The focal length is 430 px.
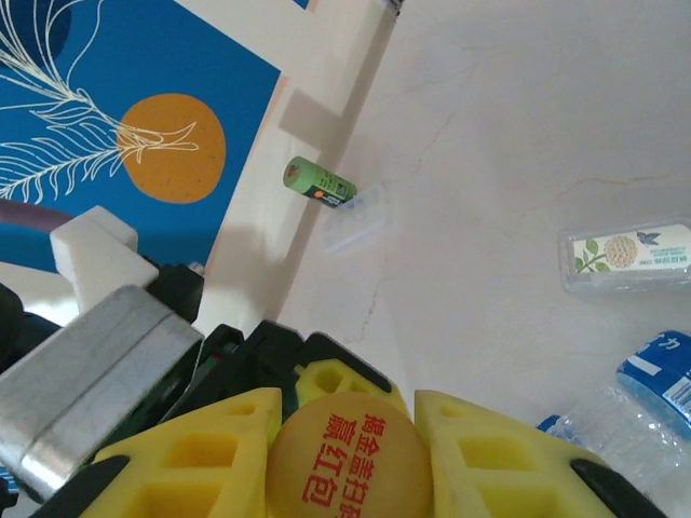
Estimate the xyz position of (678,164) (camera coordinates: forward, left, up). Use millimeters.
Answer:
(358, -285, 81)

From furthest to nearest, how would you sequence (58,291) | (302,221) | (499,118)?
1. (302,221)
2. (58,291)
3. (499,118)

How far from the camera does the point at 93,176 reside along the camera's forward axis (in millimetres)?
578

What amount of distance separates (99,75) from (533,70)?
0.547 metres

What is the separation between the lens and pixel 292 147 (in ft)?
2.444

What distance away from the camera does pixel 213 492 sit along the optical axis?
0.057m

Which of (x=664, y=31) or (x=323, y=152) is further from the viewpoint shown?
(x=323, y=152)

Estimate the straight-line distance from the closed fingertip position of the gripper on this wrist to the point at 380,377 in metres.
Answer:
0.078

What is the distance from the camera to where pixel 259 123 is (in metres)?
0.699

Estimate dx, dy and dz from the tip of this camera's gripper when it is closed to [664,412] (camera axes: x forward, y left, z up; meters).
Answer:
(0.177, -0.206, -0.066)

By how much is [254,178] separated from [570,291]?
0.515 meters

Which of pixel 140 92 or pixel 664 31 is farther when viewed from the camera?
pixel 140 92

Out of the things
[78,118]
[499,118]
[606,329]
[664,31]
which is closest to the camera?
[606,329]

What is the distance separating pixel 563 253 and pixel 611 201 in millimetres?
62

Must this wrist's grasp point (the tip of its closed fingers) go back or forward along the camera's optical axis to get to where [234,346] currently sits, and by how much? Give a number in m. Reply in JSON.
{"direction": "forward", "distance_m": 0.077}

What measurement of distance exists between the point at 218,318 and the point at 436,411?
2.339 feet

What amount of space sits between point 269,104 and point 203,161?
0.147m

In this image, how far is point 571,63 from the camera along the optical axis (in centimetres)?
45.8

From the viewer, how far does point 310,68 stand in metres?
0.727

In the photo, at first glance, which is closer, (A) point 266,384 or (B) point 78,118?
(A) point 266,384

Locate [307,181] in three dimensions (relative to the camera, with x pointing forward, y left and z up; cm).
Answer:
(61.1, 5.2, 11.1)

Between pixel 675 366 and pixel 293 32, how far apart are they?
0.679 metres

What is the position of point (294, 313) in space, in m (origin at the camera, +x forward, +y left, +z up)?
(0.704, 0.082, -0.090)

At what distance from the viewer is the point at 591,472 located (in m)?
0.060

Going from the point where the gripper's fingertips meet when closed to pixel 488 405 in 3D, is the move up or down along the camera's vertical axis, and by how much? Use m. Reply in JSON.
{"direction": "down", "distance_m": 0.112}

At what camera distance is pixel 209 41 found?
0.621 m

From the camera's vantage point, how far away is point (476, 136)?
20.70 inches
